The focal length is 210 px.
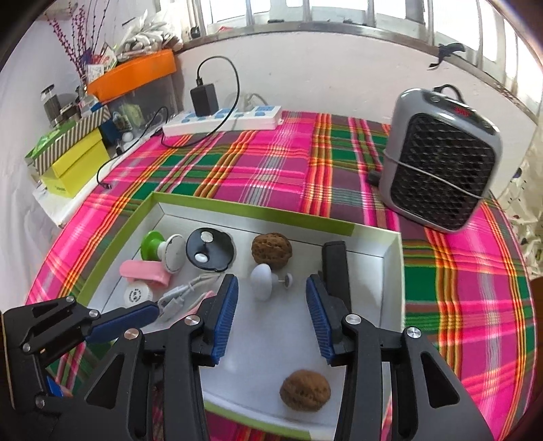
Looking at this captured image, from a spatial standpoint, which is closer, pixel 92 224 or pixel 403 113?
pixel 403 113

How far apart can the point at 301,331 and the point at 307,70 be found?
0.486 metres

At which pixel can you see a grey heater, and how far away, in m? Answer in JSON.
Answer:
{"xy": [441, 159], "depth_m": 0.124}

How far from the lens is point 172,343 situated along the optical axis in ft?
0.203

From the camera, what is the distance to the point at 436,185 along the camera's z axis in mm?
140

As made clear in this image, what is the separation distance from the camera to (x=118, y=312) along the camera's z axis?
0.101m

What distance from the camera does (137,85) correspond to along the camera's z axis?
1.085 feet

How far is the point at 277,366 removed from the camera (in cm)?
11.8

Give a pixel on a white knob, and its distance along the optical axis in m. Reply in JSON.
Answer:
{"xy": [261, 276], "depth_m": 0.138}

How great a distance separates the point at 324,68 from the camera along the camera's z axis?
348 millimetres

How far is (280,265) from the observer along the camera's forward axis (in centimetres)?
16.1

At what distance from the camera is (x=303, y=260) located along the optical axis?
0.169 m

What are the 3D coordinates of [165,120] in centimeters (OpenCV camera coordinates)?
(-29.2, -29.9, 47.7)

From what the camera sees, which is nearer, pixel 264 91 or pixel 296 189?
pixel 296 189

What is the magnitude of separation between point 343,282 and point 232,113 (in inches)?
14.58

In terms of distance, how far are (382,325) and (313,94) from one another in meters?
0.471

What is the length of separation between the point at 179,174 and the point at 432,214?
31.6cm

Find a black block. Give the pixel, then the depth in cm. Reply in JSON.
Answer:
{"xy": [335, 271], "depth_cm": 13.3}

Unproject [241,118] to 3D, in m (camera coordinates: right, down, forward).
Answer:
(-0.051, -0.195, 0.337)

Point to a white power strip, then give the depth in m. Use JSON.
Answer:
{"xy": [249, 121], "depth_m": 0.337}

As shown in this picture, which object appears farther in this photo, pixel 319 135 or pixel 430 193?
pixel 319 135
